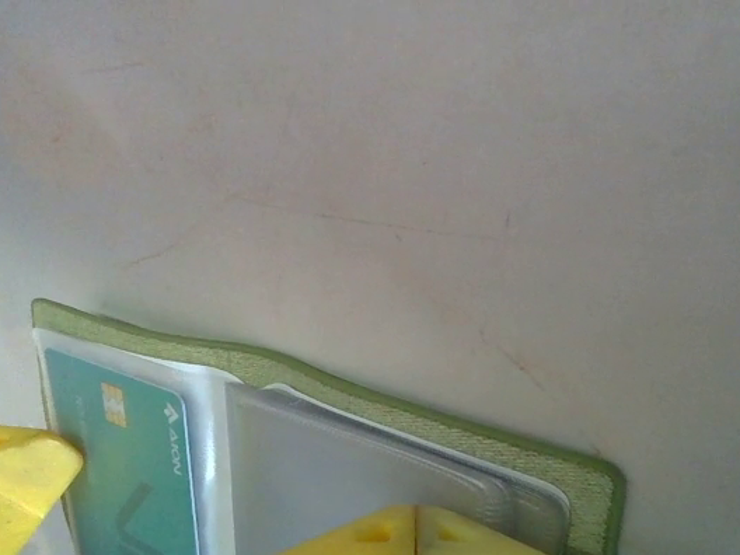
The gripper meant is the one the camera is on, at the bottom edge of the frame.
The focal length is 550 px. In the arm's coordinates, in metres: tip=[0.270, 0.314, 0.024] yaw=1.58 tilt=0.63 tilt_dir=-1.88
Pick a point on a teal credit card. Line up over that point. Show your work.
Teal credit card: at (132, 505)
Going straight down, the gripper lands at: (439, 512)
Gap right in the picture ≈ -0.085 m
Gap up in the picture ≈ -0.024 m
Picture right, in the arm's axes = (cos(yaw), sin(yaw)) = (cos(1.58), sin(1.58)) = (-0.009, 1.000)
Picture up, in the arm's axes = (-sin(yaw), cos(yaw)) = (-1.000, -0.009)
Move = gap right · picture right + gap up · picture up = -0.085 · (-0.009, 1.000) + (-0.024) · (-1.000, -0.009) = (0.025, -0.085) m
Goal = tip + move = (0.270, 0.314) + (0.025, -0.085) = (0.295, 0.229) m
Distance to move = √(0.025² + (-0.085)²) = 0.089 m
Lined up before moving (within 0.02 m)? 0.089 ≥ 0.02, so no
